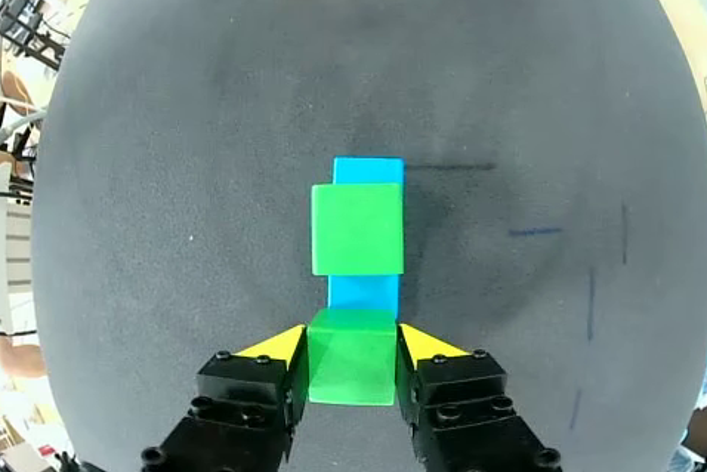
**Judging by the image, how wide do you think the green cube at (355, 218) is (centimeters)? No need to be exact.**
3cm

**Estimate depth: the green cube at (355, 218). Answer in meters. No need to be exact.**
0.10m

